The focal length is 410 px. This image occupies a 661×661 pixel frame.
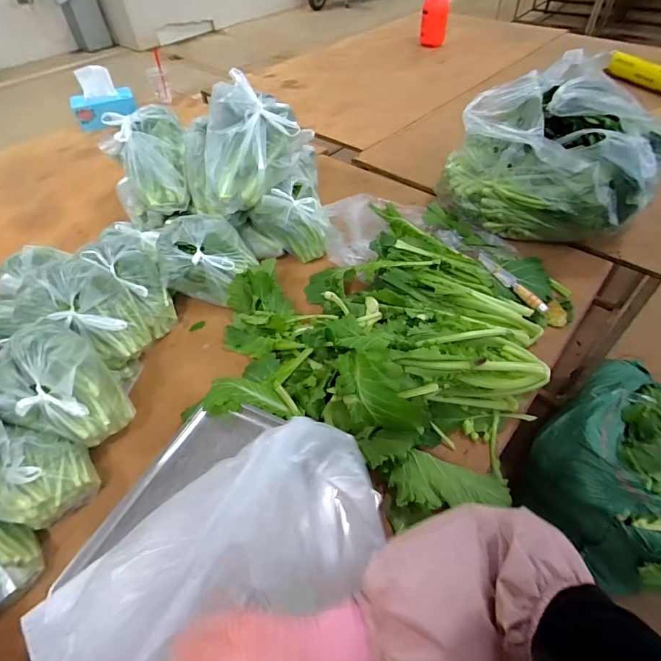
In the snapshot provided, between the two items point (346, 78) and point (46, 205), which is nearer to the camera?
point (46, 205)

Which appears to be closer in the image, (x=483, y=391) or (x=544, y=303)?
(x=483, y=391)

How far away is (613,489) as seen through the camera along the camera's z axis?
113.5 centimetres

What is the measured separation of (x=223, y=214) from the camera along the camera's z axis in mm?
1004

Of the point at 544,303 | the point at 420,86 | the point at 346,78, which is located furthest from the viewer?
the point at 346,78

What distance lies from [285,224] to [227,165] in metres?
0.19

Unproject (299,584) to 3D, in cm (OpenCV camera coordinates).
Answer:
(-3.0, 24.7, 40.3)

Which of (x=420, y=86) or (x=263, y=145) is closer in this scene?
(x=263, y=145)

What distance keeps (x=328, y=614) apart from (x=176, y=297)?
851 mm

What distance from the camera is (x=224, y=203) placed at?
0.99 meters

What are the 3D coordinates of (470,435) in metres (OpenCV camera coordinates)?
(0.257, 0.191, 0.744)

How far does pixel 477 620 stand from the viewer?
1.033 ft

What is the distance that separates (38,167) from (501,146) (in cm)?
154.7

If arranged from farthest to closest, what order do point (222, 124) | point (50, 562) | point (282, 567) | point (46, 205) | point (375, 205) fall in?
point (46, 205) > point (375, 205) > point (222, 124) > point (50, 562) > point (282, 567)

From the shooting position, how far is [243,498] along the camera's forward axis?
1.264 feet

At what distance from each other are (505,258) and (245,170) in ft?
2.20

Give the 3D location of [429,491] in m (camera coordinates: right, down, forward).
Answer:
(0.157, 0.253, 0.644)

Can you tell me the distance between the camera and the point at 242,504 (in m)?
0.38

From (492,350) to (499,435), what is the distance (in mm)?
160

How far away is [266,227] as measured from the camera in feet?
3.46

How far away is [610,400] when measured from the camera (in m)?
1.30

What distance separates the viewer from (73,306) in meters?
0.78

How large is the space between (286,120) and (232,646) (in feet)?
3.42
